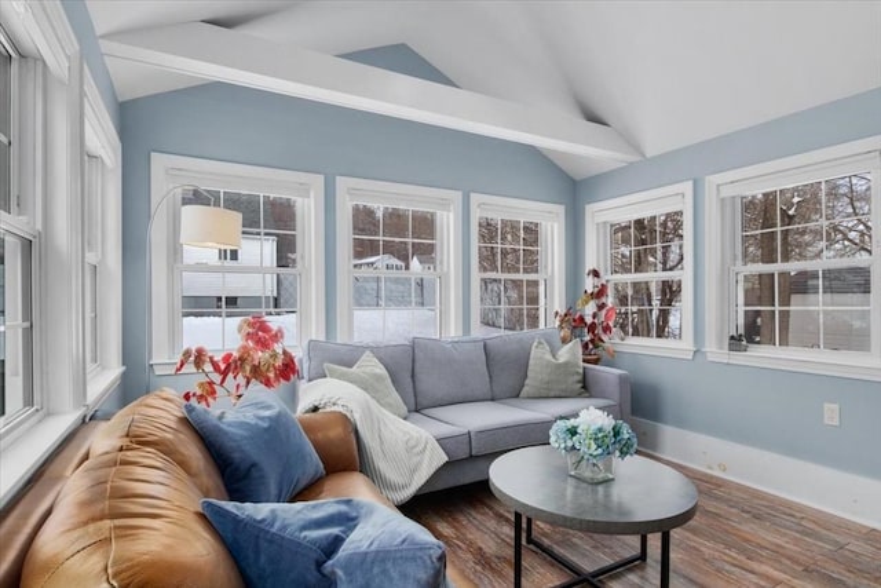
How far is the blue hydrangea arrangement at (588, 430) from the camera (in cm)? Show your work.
Opposite edges: (553, 423), (637, 446)
Real span ≈ 34.9 cm
Span in the image = √((637 − 553)² + (446 − 423)²) = 87 px
Focal length ≈ 500 px
Depth = focal length × real span ÷ span in the image = 500 × 34.9 ÷ 87 = 200.6 cm
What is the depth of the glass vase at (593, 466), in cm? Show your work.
Opposite edges: (567, 466), (614, 471)
Real span ≈ 19.6 cm
Span in the image = √((614 − 567)² + (471 − 466)²) = 47 px
Depth = focal length × real span ÷ span in the image = 500 × 19.6 ÷ 47 = 208.5 cm
